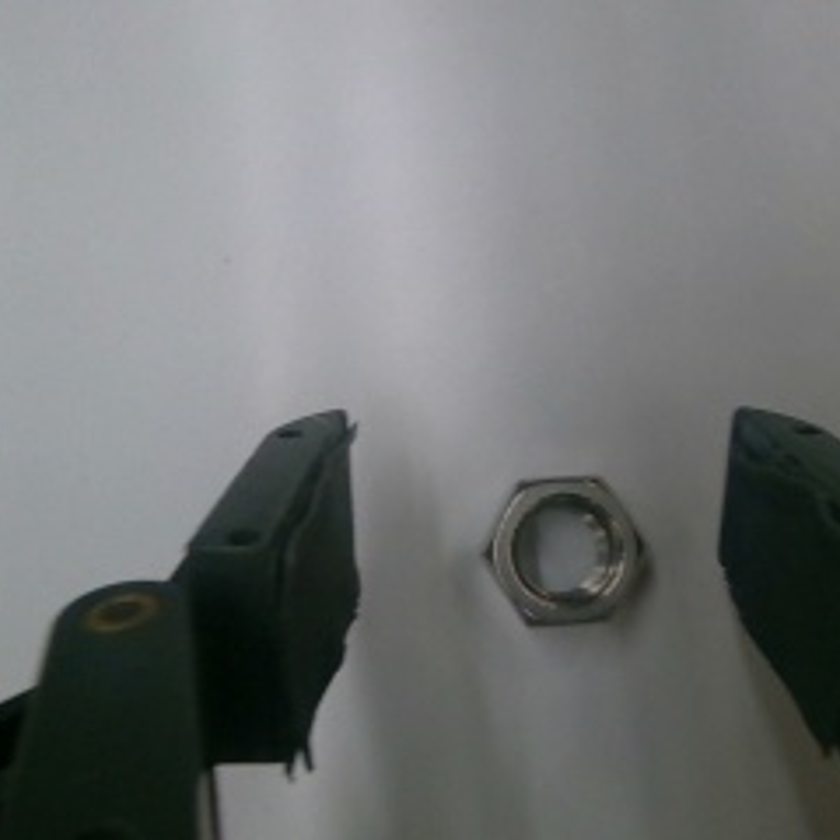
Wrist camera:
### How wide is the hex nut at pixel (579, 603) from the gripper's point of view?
About 2.2 cm, judging by the image.

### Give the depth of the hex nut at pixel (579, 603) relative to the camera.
11.4 cm from the camera.

